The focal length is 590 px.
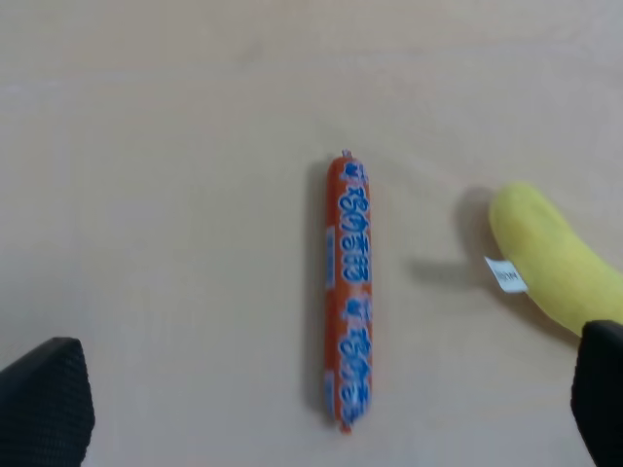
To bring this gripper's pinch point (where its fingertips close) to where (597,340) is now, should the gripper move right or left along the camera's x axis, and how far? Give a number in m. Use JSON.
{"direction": "right", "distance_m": 0.048}

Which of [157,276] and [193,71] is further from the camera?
[193,71]

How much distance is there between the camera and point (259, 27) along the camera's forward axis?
433 mm

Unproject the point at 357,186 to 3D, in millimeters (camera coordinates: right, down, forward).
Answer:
(27, -31, 372)

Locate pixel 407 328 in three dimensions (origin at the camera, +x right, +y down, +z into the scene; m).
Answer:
(0.059, 0.059, 0.375)

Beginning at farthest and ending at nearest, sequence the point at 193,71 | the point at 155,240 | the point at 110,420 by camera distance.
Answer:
the point at 193,71
the point at 155,240
the point at 110,420

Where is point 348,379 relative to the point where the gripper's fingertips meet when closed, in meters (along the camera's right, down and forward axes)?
(0.016, 0.054, 0.215)

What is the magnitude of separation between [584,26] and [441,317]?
10.15 inches

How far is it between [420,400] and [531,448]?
0.07m

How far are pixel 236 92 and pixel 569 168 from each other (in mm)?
239

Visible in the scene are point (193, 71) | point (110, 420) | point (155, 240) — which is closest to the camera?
point (110, 420)

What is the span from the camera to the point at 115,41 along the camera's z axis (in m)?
0.42

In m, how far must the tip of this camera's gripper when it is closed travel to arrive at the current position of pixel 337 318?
0.23

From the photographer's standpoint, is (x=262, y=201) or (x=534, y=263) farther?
(x=262, y=201)

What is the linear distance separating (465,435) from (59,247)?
274 millimetres

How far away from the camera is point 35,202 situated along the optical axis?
1.249ft

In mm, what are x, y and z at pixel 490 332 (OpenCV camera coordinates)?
(111, 62, 378)

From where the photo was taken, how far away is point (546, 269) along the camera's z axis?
35.5 cm

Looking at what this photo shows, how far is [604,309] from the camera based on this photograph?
0.35 m

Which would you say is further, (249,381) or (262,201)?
(262,201)

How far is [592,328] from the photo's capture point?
113 mm

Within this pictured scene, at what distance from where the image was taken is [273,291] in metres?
0.38

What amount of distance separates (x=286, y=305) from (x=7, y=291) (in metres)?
0.17

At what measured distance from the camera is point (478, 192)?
40.7cm

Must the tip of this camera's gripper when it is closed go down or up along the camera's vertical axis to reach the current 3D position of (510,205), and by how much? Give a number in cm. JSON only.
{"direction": "up", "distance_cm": 4.6}

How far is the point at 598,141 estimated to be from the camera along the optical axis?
427 millimetres

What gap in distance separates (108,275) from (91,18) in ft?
0.62
